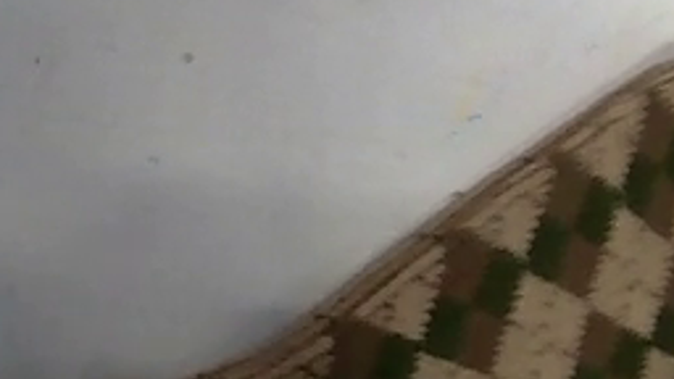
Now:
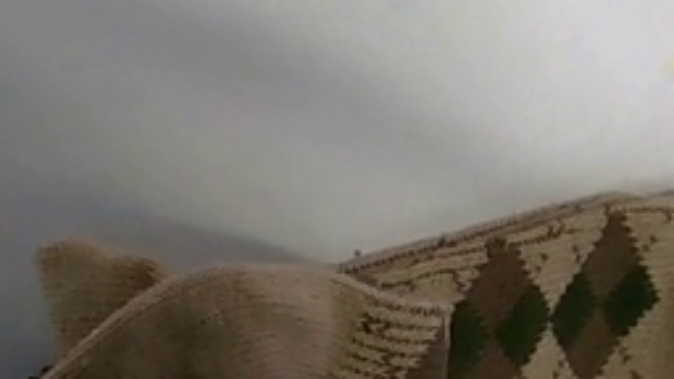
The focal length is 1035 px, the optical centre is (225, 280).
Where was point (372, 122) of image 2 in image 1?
[199, 247]
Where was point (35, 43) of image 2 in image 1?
out of view
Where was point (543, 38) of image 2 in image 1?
[349, 120]
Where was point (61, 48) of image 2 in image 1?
out of view
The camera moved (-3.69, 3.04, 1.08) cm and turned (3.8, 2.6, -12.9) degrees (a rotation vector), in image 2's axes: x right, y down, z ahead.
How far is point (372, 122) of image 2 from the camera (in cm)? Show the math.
Match in image 1: (199, 247)
Lens distortion: small
Without the rotation = (199, 247) rotated by (-3.8, -2.6, 12.9) degrees = (153, 305)
Shift in x = 153 - 372 = -219 px
Pixels from centre = 153 - 225 = -72 px
Depth = (focal length * move right - pixels from centre * move ahead) / shift = (1035 * (-3.69) - (-72) * 1.08) / (-219) = (-3819.15 - (-77.76)) / (-219) = -3741.39 / (-219) = 17.1 cm
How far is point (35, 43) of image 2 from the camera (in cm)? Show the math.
Match in image 1: out of view, so can't triangulate
Depth by eye ~ 14.1 cm
